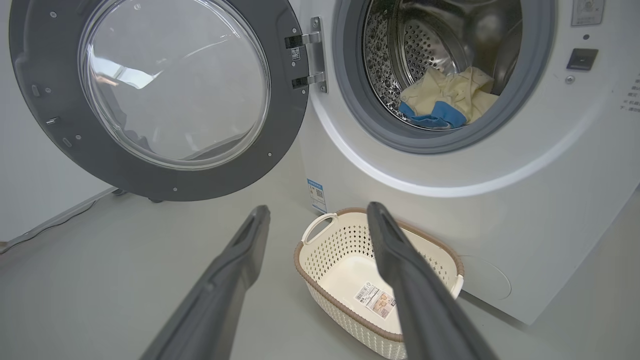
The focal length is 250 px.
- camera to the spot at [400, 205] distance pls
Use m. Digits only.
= 0.521
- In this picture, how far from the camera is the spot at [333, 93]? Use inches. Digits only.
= 20.8
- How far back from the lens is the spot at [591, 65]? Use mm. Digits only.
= 242
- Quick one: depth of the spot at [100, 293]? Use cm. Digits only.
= 66.7
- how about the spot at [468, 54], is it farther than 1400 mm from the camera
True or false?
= false
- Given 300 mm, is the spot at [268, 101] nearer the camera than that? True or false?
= false
